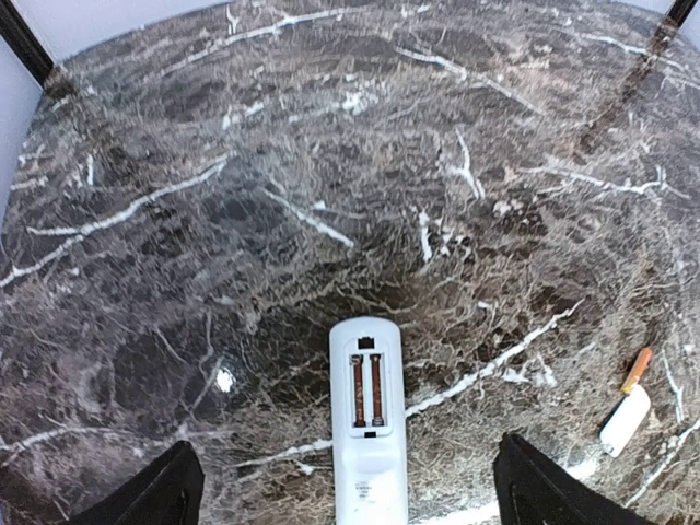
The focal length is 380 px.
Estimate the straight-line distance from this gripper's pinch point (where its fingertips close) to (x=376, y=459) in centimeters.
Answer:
13.2

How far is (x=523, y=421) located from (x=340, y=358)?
13.6cm

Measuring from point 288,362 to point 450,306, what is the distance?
117mm

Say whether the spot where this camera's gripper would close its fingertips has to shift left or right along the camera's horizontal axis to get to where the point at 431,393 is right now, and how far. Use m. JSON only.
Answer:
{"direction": "right", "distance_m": 0.057}

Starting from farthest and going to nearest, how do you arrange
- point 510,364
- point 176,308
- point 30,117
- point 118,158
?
point 30,117 → point 118,158 → point 176,308 → point 510,364

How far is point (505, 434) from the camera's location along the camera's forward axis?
0.22 m

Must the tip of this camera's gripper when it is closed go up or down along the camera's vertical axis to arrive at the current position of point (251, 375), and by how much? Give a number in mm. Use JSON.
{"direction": "down", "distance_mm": 21}

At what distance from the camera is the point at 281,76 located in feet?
1.10

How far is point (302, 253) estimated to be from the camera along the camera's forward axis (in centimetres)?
27.0

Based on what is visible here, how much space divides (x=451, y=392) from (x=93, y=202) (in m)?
0.34

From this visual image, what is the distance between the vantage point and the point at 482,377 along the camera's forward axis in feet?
0.77

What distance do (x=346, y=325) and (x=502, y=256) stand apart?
0.426ft

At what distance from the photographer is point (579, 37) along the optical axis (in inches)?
14.49

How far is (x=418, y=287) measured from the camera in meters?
0.26

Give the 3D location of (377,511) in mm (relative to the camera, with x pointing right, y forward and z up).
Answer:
(23, 197, -153)

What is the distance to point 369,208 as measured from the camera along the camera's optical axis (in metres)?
0.28

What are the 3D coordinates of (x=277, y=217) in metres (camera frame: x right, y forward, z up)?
(-0.048, 0.280, 0.036)

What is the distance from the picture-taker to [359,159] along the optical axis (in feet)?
0.97

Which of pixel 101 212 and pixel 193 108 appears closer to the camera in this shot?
pixel 101 212

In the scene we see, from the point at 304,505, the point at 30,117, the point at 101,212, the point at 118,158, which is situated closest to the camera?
the point at 304,505

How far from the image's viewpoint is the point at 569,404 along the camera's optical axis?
22.4 centimetres

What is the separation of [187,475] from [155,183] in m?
0.28

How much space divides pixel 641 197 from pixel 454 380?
26.5 centimetres

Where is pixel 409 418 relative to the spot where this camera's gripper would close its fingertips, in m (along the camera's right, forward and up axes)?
(0.042, 0.136, -0.047)

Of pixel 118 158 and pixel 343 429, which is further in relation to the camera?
pixel 118 158

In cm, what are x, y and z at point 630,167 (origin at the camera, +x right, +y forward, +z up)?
(29.4, 29.4, 9.8)

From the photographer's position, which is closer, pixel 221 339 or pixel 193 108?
pixel 221 339
